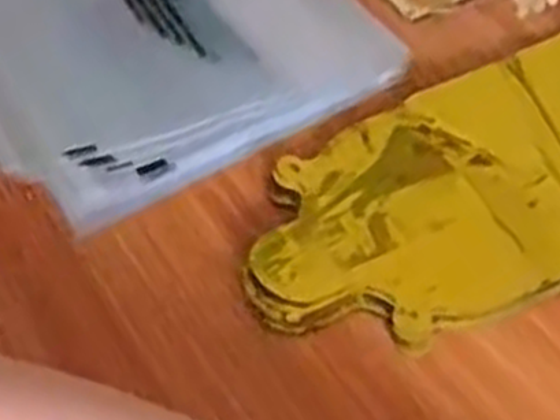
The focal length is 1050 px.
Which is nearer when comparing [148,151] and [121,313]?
[121,313]

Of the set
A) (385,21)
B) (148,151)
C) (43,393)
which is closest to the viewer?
(43,393)

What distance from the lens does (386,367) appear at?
0.454 metres

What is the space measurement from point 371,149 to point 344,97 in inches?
1.51

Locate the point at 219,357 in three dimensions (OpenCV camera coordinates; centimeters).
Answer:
(-2.6, 6.2, 45.1)

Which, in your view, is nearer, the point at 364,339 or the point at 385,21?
the point at 364,339

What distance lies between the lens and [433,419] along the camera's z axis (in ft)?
1.462

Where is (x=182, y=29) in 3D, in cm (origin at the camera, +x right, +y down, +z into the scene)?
(-5.1, -9.6, 55.2)

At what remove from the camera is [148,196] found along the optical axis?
1.620 feet

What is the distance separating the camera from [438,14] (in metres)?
0.580

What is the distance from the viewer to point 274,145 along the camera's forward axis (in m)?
0.516

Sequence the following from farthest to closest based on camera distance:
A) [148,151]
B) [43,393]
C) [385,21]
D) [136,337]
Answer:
[385,21] → [148,151] → [136,337] → [43,393]

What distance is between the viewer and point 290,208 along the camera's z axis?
1.624ft

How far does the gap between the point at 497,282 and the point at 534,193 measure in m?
0.052

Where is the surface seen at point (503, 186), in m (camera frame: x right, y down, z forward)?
(0.103, -0.011, 0.511)

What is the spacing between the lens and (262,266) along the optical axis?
46.3cm

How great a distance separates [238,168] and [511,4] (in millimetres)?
194

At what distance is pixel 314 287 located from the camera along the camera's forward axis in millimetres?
465

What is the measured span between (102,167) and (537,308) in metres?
0.202

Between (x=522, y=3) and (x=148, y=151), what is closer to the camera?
(x=148, y=151)

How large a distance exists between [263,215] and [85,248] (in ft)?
0.279

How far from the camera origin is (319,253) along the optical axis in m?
0.474

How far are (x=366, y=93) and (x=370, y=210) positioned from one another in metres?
0.076
